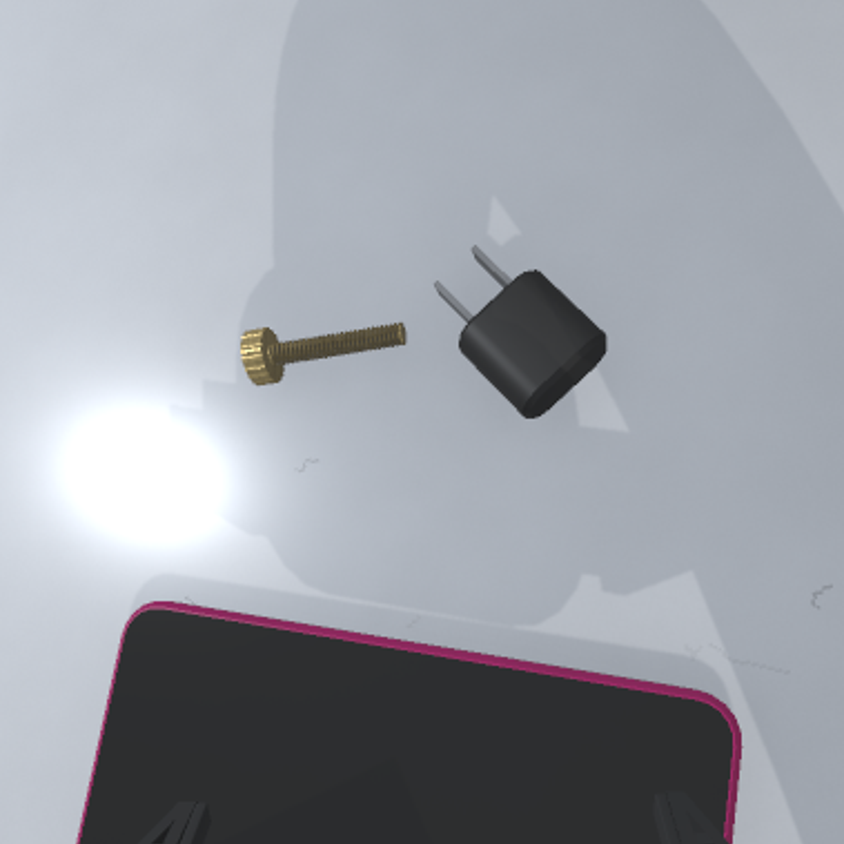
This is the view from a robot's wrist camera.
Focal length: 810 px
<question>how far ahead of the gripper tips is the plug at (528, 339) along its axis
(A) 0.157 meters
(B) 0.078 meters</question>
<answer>(B)</answer>
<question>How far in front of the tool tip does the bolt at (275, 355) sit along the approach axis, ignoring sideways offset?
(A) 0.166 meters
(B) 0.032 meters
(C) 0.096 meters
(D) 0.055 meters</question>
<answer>(C)</answer>
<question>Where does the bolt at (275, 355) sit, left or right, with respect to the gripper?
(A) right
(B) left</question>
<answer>(B)</answer>
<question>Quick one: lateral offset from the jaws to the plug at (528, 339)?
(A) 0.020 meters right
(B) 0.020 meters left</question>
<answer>(A)</answer>
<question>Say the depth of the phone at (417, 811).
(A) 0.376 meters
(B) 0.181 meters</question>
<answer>(B)</answer>
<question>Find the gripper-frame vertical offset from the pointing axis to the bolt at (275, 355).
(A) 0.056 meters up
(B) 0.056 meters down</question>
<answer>(A)</answer>
